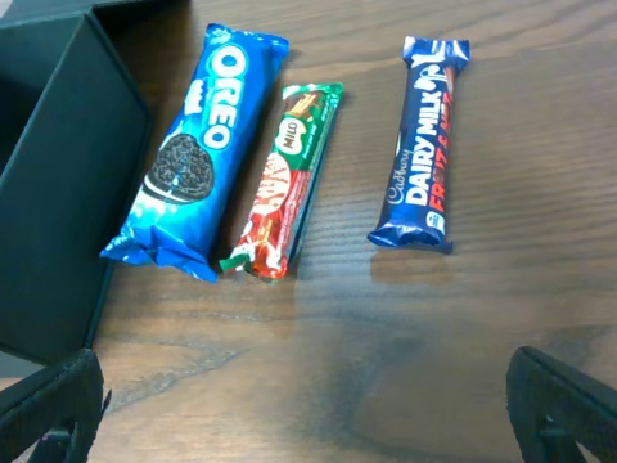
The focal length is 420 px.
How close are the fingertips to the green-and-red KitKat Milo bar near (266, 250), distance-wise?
4.1 in
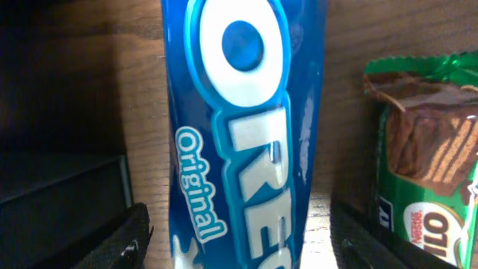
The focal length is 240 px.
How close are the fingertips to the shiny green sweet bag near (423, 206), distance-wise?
2.4 in
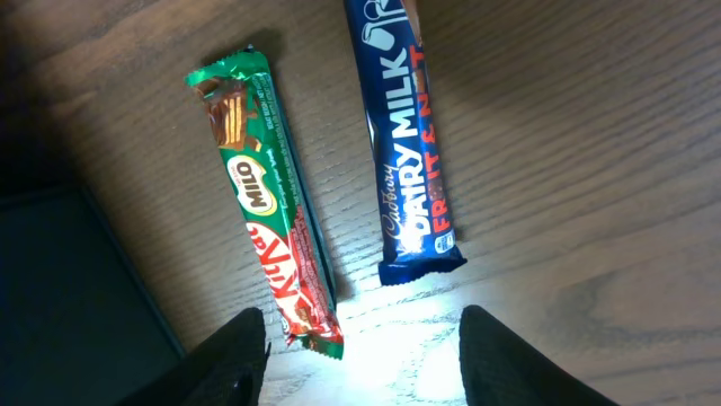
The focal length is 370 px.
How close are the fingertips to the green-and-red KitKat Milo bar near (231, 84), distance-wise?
4.4 in
